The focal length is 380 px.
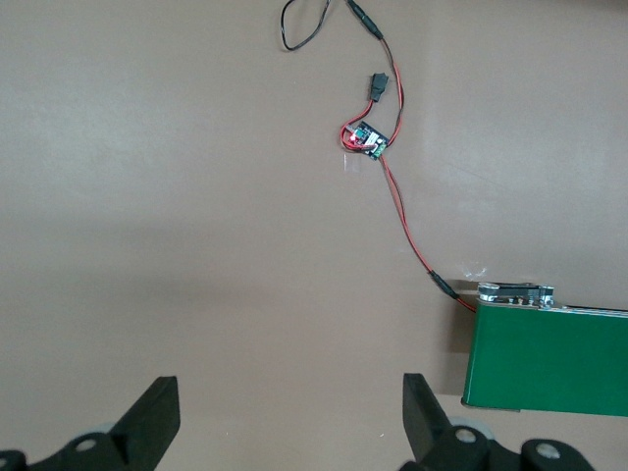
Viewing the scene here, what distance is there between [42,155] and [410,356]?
630 mm

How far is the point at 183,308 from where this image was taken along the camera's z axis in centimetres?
58.2

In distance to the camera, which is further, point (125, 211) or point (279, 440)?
point (279, 440)

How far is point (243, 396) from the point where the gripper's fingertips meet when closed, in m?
0.491

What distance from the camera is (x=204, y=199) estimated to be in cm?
56.1

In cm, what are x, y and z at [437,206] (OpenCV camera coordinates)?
(18.0, -5.0, 56.9)

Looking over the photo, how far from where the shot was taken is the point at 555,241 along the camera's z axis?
0.580 metres

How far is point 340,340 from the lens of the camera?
0.595 m

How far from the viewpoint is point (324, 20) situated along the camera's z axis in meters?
0.530

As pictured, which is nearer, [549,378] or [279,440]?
[549,378]

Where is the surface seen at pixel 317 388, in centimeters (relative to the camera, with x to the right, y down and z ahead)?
(0.1, 23.7, 60.5)

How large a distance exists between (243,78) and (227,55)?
39mm

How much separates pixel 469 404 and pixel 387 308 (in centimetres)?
17.7

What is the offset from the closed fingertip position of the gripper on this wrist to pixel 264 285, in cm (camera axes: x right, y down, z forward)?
(-7.0, 0.7, 41.6)

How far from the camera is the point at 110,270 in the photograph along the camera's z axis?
0.572 metres

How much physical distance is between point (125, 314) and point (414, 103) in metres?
0.537

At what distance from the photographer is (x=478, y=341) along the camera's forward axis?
531 mm

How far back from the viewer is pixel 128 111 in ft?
1.776

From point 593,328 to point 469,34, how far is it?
0.448 metres

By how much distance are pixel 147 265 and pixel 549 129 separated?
63.3 centimetres

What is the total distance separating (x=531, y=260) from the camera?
58.4cm

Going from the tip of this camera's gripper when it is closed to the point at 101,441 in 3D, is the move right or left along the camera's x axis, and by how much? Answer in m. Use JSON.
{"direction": "left", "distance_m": 0.050}

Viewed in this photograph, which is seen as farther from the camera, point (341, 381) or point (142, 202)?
point (341, 381)

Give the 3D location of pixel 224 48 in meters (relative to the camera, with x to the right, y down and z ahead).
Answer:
(-0.131, -0.270, 0.533)

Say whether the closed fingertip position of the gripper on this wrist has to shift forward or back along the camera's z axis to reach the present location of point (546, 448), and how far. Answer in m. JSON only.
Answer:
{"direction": "back", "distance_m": 0.068}
